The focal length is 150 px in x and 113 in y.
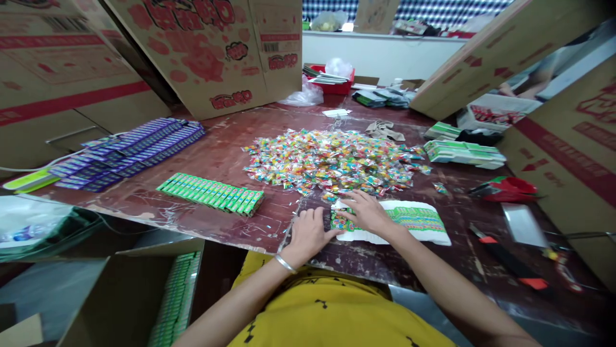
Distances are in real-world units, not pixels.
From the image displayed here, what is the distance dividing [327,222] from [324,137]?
366 mm

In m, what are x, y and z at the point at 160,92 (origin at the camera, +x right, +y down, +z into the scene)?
(-0.969, -0.679, 0.966)

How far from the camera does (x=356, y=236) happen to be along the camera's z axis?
38.6cm

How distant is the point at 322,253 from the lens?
35.9cm

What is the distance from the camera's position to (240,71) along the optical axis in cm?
75.8

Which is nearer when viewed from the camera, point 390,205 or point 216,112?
point 390,205

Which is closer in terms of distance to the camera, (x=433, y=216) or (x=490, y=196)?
(x=433, y=216)

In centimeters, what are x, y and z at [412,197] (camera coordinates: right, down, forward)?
(33.1, 10.8, 49.6)

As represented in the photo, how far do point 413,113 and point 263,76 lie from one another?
38.15 inches

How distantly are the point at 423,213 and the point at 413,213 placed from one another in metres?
0.032

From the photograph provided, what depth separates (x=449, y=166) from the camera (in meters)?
0.622

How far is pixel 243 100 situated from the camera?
86.8cm

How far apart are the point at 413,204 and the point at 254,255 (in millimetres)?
527

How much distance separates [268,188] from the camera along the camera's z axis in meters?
0.497

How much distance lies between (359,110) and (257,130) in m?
0.666

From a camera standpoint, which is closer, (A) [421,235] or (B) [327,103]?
(A) [421,235]

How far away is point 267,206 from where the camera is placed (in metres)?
0.450

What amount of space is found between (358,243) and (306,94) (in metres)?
1.168

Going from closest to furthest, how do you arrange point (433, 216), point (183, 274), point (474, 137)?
point (433, 216) < point (474, 137) < point (183, 274)

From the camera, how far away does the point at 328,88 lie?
3.759ft

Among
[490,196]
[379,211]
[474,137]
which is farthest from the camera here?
[474,137]

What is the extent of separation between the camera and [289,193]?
0.487 meters

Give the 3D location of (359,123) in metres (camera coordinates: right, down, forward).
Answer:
(0.265, -0.357, 0.841)
